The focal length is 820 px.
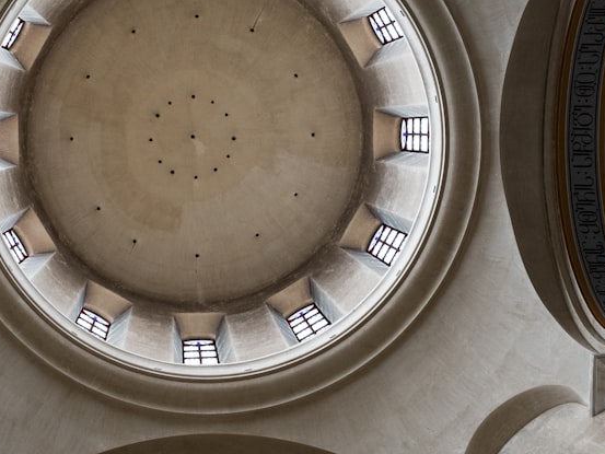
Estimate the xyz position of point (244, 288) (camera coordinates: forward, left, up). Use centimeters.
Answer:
(1751, 125, -130)

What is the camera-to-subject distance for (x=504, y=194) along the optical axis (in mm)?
11585

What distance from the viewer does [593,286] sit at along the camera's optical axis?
11399mm

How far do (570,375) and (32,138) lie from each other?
37.1 feet

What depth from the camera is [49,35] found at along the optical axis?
16397mm

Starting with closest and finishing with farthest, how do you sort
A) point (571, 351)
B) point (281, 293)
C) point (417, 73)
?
1. point (571, 351)
2. point (417, 73)
3. point (281, 293)

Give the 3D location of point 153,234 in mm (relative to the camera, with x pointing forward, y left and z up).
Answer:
(17622, 3248, -170)

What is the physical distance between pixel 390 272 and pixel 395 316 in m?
0.91

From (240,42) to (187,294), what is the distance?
18.2 feet

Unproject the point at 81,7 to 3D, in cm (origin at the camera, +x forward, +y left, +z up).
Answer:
(1652, 462, 461)

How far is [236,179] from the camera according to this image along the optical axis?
17.9 meters

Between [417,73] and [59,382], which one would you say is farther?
[417,73]

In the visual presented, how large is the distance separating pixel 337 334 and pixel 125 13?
843 cm

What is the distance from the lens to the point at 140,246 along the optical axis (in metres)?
17.5

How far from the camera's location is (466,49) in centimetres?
1151

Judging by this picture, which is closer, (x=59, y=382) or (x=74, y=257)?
(x=59, y=382)

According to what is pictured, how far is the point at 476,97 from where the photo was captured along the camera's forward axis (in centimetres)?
1162

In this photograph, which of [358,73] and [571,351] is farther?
[358,73]

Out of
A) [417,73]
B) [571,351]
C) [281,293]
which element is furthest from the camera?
[281,293]

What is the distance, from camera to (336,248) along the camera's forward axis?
1736 cm

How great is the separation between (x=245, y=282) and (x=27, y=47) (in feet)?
22.0

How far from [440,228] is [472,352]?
182 cm

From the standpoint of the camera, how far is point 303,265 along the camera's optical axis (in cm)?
1768
